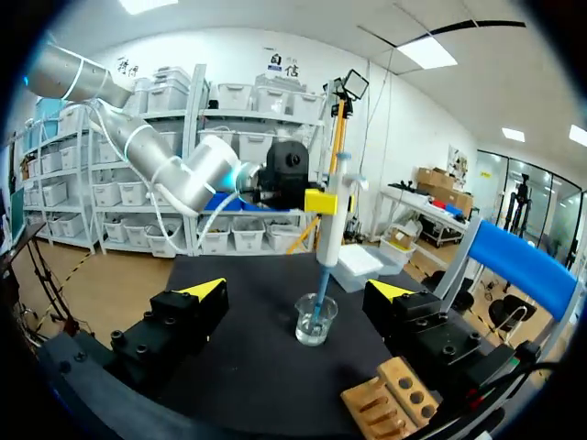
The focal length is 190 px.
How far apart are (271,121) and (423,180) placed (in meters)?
2.569

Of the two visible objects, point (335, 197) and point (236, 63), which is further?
point (236, 63)

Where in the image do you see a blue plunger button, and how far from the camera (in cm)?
[344,157], 21.0 cm

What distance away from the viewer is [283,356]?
0.860 feet

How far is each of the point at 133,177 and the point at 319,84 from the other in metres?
2.405

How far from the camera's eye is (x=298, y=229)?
1.996m

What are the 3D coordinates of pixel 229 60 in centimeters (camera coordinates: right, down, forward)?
(-75.5, -171.9, 154.4)

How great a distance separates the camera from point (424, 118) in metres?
2.604

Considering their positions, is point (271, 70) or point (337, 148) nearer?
point (337, 148)

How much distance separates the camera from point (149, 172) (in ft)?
1.017

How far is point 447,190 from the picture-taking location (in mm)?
2392

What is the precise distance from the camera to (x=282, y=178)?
28.5cm

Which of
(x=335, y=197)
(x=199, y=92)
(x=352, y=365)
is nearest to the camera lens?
(x=335, y=197)

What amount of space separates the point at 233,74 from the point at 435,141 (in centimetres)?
358.3

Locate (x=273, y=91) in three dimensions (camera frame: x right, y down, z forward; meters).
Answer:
(-0.201, -1.043, 1.393)

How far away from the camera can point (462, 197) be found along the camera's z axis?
2.185 m

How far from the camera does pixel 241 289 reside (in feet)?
1.357

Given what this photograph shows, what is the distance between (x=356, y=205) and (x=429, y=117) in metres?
2.342
